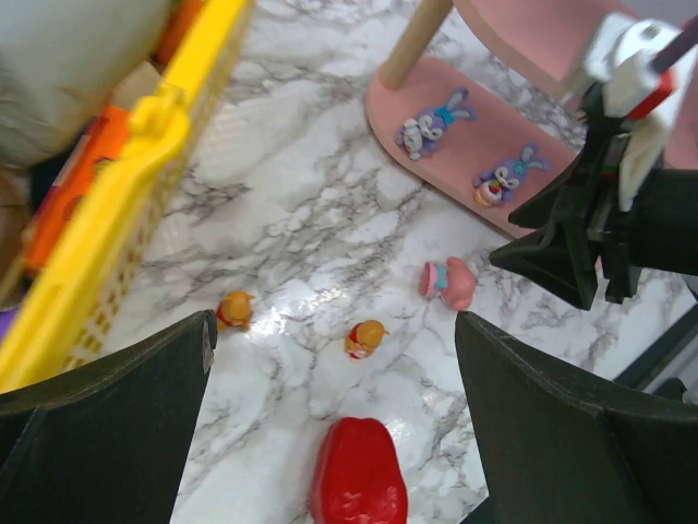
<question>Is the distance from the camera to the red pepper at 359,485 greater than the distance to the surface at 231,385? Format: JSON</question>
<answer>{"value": false}</answer>
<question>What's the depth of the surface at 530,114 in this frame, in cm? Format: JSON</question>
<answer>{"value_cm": 64.2}</answer>
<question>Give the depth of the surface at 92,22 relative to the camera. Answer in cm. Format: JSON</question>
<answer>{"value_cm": 19.4}</answer>
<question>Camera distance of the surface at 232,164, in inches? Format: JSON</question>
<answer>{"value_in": 17.0}</answer>
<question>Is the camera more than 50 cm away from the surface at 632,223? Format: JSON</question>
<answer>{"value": false}</answer>
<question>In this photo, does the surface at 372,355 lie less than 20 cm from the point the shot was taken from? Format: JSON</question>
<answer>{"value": false}</answer>
